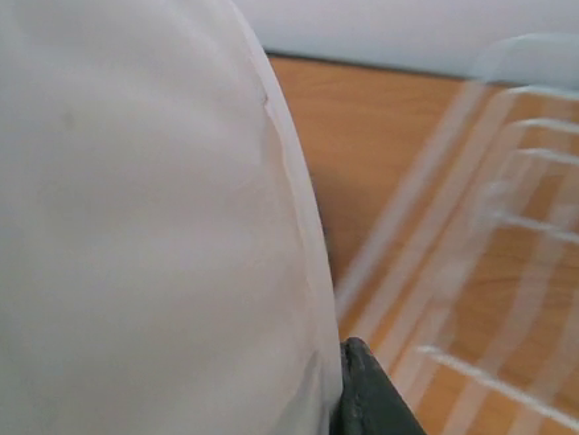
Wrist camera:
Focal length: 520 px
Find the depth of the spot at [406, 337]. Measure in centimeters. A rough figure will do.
37 centimeters.
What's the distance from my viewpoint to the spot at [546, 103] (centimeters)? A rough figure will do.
44 centimeters.
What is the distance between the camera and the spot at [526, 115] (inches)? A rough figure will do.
17 inches.
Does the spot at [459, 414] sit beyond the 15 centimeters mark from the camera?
Yep.
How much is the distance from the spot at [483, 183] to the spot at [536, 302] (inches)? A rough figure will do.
4 inches.
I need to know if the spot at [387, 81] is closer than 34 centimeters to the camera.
Nope.
